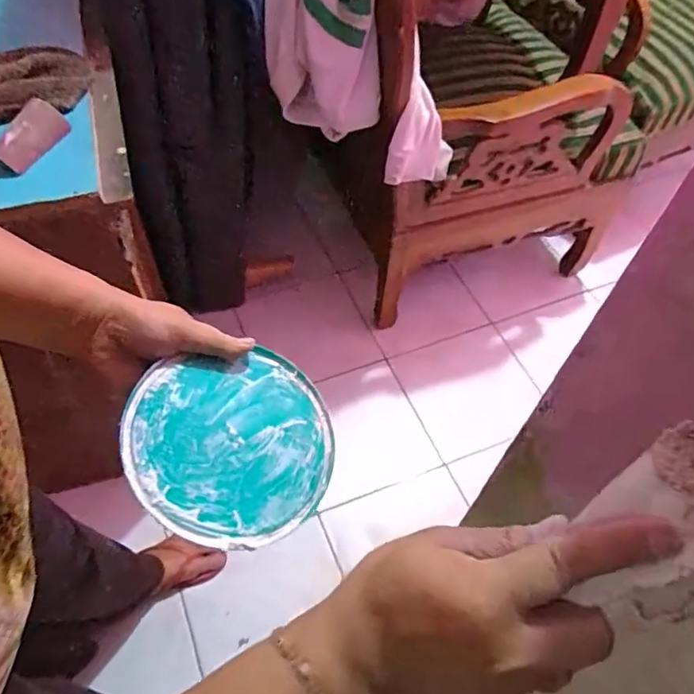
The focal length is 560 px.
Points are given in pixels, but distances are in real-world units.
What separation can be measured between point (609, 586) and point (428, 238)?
3.256 ft

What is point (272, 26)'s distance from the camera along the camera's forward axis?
2.870 feet

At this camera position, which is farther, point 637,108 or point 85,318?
point 637,108

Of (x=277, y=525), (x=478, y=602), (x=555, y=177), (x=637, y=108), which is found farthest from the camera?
(x=637, y=108)

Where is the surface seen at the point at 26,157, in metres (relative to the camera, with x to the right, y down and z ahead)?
(-0.368, -0.217, 0.642)

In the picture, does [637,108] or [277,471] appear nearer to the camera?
[277,471]

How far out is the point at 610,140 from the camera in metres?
1.188

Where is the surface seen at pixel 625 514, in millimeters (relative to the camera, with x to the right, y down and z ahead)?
(120, 73, 246)

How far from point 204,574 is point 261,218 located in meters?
0.787

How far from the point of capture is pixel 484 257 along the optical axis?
1.539m

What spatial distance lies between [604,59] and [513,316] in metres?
0.629

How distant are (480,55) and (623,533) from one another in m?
1.341

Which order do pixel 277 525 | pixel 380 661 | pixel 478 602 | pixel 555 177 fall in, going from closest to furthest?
pixel 478 602 < pixel 380 661 < pixel 277 525 < pixel 555 177

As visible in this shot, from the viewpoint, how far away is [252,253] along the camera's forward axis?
1358 mm

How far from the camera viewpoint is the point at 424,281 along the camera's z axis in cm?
152.6

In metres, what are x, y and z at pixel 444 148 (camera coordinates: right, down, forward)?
(0.181, -0.369, 1.079)

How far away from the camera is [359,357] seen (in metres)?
1.366

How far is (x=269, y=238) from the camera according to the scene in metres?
1.344

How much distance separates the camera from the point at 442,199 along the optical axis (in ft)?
3.745

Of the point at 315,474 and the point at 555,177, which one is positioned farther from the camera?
the point at 555,177

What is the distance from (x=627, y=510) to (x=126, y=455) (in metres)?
0.313

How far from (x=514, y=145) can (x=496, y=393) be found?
0.562m

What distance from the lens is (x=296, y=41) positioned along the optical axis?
86.9cm
